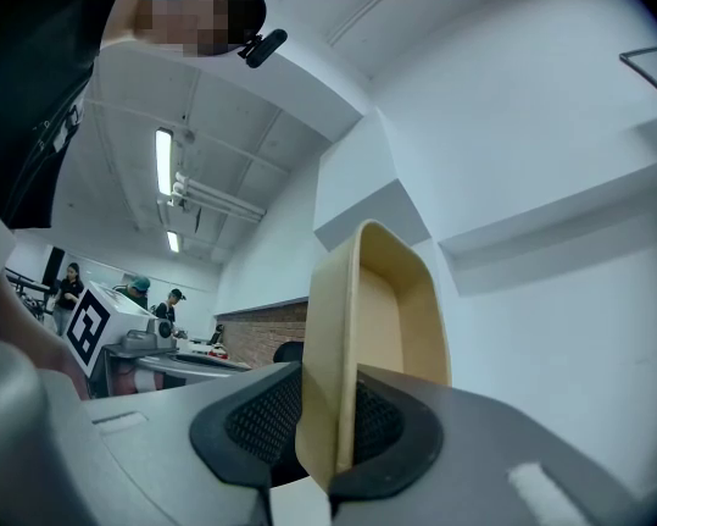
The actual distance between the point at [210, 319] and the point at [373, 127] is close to 569 cm.
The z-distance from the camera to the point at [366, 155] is 64 cm.
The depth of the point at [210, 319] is 453 cm.
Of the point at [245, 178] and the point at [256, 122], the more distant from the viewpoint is the point at [245, 178].
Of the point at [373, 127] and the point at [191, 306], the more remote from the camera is the point at [191, 306].
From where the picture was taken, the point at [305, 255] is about 126 cm away.
